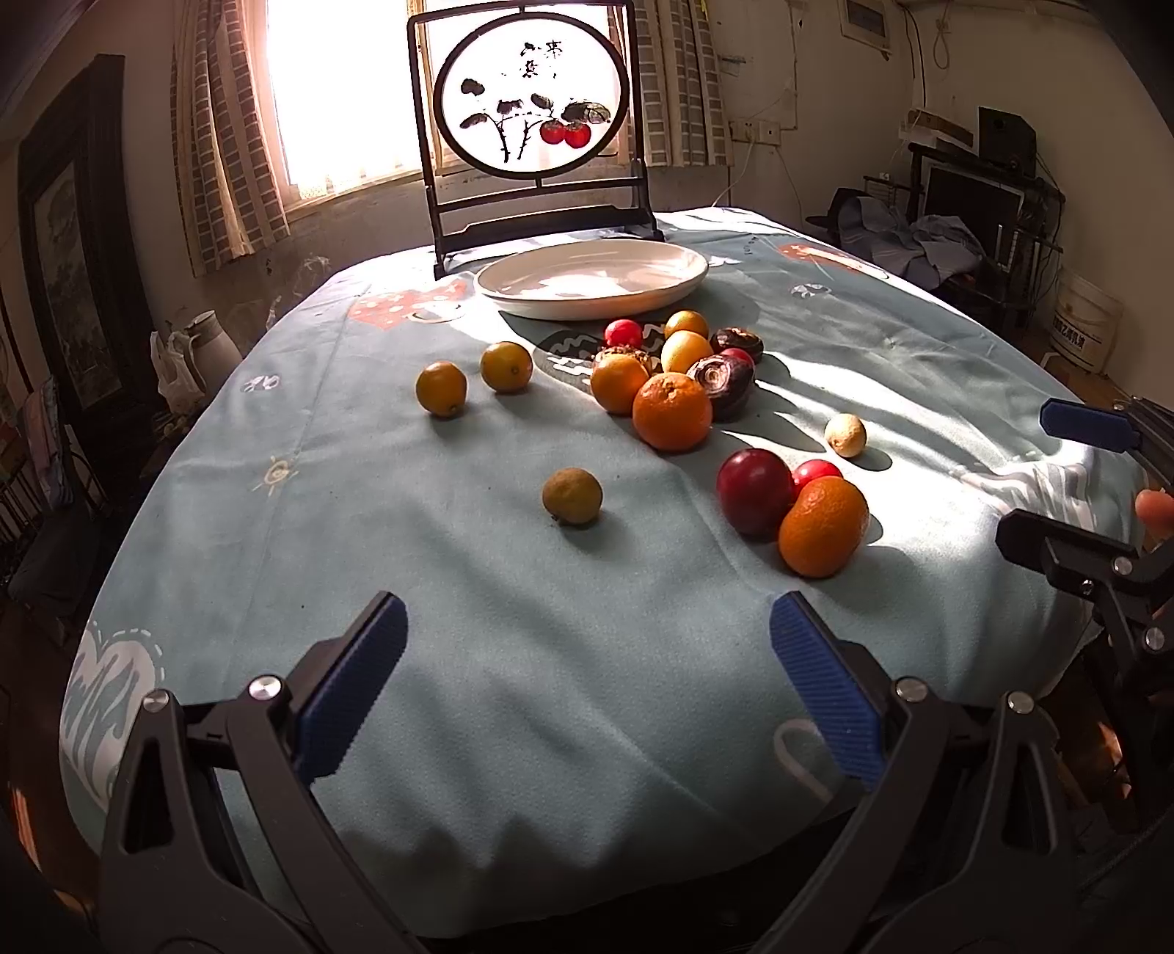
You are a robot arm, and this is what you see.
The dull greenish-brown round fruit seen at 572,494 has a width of 2.9 cm.
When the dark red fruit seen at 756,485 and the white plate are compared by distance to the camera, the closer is the dark red fruit.
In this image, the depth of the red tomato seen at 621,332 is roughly 34.8 cm.
